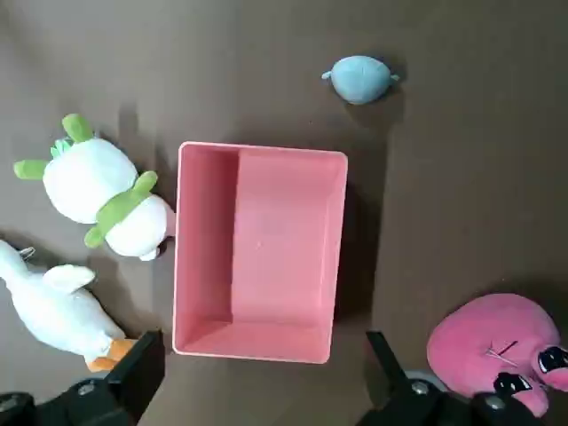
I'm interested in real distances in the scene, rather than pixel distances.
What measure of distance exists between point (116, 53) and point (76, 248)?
1.140ft

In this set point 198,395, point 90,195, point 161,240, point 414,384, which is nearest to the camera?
point 414,384

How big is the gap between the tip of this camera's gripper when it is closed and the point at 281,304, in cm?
47.2

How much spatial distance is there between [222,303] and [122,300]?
0.604 feet

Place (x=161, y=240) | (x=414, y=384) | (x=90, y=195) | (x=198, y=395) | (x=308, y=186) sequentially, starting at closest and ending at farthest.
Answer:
(x=414, y=384)
(x=90, y=195)
(x=161, y=240)
(x=308, y=186)
(x=198, y=395)

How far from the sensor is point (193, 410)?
0.644 meters

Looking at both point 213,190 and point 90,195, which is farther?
point 213,190

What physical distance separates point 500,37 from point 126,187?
651mm

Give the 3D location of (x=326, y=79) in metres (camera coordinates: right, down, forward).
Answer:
(0.068, -0.226, 0.572)

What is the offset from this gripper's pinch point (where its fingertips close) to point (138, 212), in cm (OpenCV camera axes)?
(-21.4, -5.8, 36.4)

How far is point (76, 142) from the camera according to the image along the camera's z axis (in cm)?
52.0

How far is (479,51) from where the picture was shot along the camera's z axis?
0.564m

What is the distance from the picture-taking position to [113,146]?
0.539m

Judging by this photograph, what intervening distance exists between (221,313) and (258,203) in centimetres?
20.9

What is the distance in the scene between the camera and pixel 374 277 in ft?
1.999

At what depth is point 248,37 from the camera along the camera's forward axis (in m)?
0.566

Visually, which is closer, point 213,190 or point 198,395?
point 213,190

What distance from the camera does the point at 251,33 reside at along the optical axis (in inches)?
22.25

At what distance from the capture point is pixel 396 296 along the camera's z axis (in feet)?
2.011

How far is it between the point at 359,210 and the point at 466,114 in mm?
241

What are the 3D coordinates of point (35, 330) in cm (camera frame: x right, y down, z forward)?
(-40.5, 18.9, 55.4)

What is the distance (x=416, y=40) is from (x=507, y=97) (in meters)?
0.180

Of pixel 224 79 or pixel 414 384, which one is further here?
pixel 224 79

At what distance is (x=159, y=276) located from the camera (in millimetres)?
617

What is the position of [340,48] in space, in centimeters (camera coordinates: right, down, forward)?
(9.1, -27.5, 56.6)

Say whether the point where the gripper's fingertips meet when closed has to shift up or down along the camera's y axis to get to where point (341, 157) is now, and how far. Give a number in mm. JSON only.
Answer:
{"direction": "up", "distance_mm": 137}

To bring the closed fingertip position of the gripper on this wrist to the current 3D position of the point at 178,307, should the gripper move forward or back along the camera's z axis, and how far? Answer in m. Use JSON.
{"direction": "forward", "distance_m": 0.367}
